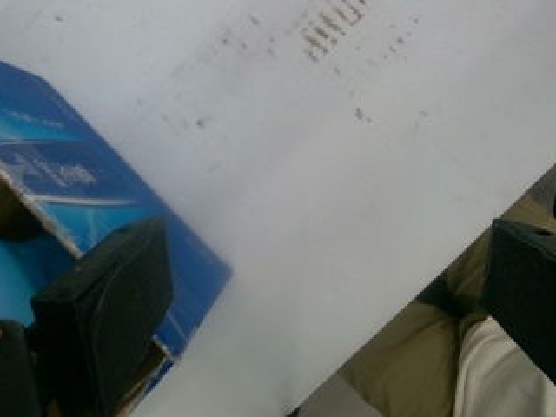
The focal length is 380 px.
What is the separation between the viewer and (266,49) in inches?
13.33

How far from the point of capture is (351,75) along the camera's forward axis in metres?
0.340

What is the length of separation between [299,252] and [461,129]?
189 mm

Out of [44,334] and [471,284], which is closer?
[44,334]

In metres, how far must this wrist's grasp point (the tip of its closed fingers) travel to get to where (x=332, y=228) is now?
0.242

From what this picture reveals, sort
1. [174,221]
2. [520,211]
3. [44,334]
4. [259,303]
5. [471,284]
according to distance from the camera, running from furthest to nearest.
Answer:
[471,284], [520,211], [259,303], [174,221], [44,334]

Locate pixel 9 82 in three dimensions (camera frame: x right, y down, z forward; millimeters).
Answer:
(-189, -89, 270)

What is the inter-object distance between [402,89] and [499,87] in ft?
0.299

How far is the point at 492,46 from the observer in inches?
13.27

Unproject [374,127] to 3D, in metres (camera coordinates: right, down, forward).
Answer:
(0.089, -0.074, 0.344)

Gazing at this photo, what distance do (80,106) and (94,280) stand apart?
0.330 meters

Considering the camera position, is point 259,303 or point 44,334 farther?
point 259,303

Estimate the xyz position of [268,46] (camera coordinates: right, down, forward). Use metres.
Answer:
(-0.008, -0.146, 0.338)

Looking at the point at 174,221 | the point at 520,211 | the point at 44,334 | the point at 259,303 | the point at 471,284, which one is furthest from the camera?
the point at 471,284

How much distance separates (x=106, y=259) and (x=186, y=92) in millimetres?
295

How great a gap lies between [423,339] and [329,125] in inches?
12.81

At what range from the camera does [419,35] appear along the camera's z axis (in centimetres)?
33.7

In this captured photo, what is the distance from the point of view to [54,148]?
0.816 ft

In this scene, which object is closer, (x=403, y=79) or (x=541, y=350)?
(x=541, y=350)

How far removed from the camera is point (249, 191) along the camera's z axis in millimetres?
350

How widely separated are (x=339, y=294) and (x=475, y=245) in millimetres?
251

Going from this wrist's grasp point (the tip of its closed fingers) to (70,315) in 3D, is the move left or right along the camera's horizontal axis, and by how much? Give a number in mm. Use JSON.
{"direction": "left", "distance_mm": 46}

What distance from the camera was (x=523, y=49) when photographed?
0.337 meters

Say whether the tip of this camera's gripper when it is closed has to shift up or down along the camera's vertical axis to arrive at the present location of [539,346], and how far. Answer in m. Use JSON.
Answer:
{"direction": "down", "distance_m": 0.021}

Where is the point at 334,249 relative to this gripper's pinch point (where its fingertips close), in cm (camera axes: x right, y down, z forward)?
(4.0, 3.1, 24.0)

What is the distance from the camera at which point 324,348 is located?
1.186 feet

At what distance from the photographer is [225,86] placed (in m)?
0.342
